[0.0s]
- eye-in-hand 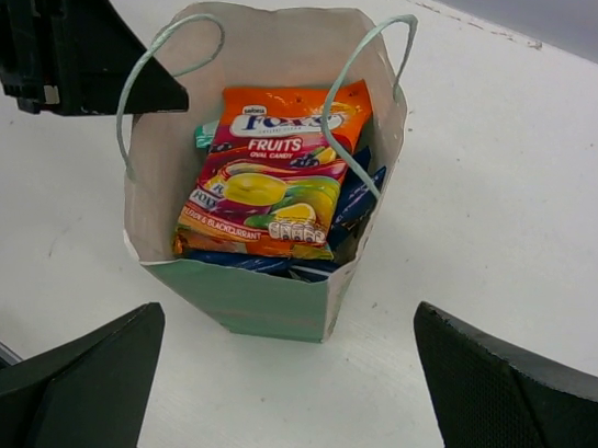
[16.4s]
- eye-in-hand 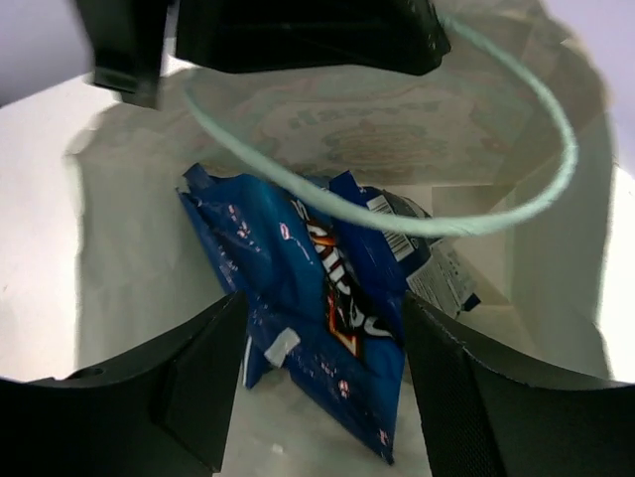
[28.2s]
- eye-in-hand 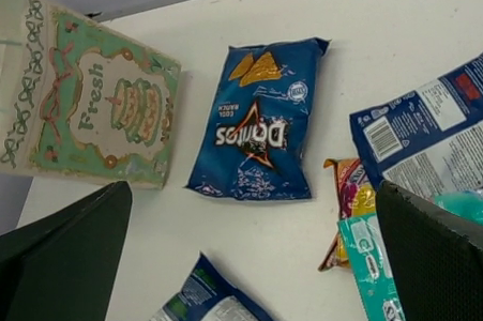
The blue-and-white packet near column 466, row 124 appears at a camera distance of 396 millimeters.
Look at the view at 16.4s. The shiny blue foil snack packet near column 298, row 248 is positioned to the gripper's left.
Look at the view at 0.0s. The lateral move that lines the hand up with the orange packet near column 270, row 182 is 13 millimeters to the left.
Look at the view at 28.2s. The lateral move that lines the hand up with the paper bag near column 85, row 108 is 210 millimeters to the left.
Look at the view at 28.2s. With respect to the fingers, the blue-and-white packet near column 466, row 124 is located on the right.
